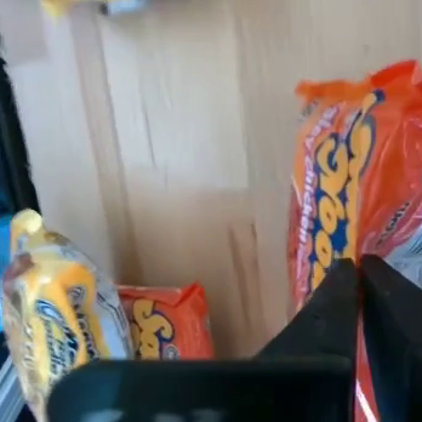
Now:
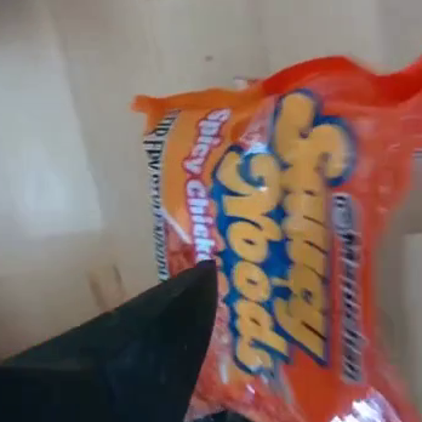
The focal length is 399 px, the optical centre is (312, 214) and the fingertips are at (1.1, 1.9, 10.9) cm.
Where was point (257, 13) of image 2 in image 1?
[416, 13]
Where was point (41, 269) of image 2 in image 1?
[192, 216]
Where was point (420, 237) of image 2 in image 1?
out of view
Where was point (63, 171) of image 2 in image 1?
[222, 136]
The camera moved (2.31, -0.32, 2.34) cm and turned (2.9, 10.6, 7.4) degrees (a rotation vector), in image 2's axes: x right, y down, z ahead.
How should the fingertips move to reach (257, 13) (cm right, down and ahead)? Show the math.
Same point in image 1: (416, 13)
Lens distortion: small
Without the rotation = (416, 13) rotated by (-2.9, -10.6, -7.4) degrees = (315, 36)
Parallax in x = 315 − 257 = 58 px
Pixels from centre = 315 − 312 = 3 px
Depth = (focal length × move right − pixels from centre × move ahead) ÷ parallax = (399 × 2.31 − 3 × 2.34) ÷ 58 = (921.69 − 7.02) ÷ 58 = 914.67 ÷ 58 = 15.8 cm
Right of the camera = (x − centre x) × depth ÷ focal length = (257 − 312) × 15.8 ÷ 399 = -2.2 cm
Down from the camera = (y − centre y) × depth ÷ focal length = (13 − 214) × 15.8 ÷ 399 = -8.0 cm
Offset = (right, down, depth) − fingertips = (-2.2, -8.0, 15.8) − (1.1, 1.9, 10.9) = (-3.3, -9.9, 4.9) cm
Between the fingers? no
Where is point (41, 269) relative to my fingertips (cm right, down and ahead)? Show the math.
Same point in image 1: (192, 216)
Lens distortion: small
Without the rotation = (192, 216) rotated by (-2.9, -10.6, -7.4) degrees = (108, 259)
Parallax in x = 108 − 41 = 67 px
Pixels from centre = 108 − 312 = -204 px
Depth = (focal length × move right − pixels from centre × move ahead) ÷ parallax = (399 × 2.31 − (-204) × 2.34) ÷ 67 = (921.69 − (-477.36)) ÷ 67 = 1399.05 ÷ 67 = 20.9 cm
Right of the camera ≈ -14.4 cm
Down from the camera ≈ 2.9 cm
Offset = (right, down, depth) − fingertips = (-14.4, 2.9, 20.9) − (1.1, 1.9, 10.9) = (-15.5, 1.0, 10.0) cm
Between the fingers? no
